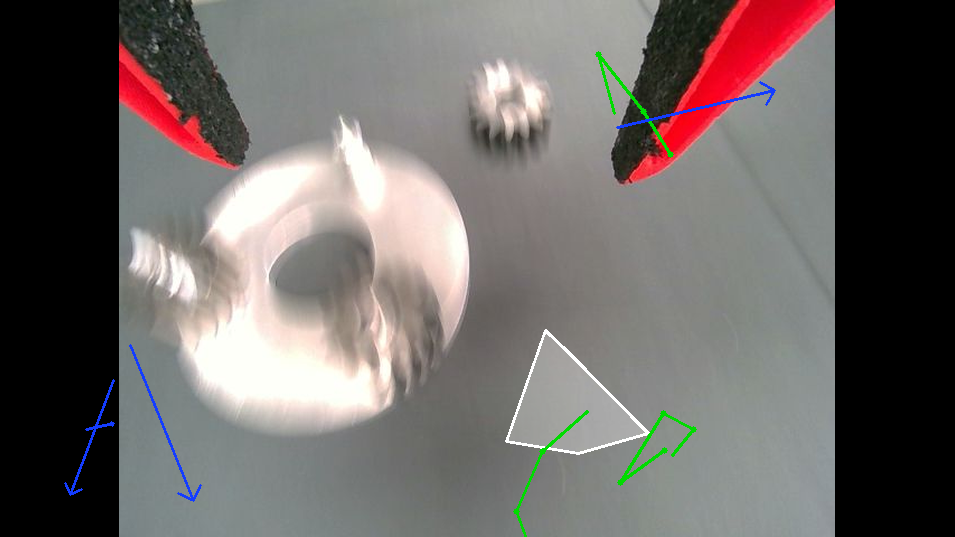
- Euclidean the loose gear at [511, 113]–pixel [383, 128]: 71 millimeters
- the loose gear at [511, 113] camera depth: 240 millimeters
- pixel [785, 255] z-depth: 188 millimeters
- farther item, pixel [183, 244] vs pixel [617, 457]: pixel [183, 244]
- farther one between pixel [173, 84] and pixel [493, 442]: pixel [493, 442]
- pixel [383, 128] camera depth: 242 millimeters
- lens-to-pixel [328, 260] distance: 199 millimeters
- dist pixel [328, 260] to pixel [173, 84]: 129 millimeters
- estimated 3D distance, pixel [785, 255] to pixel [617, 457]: 116 millimeters
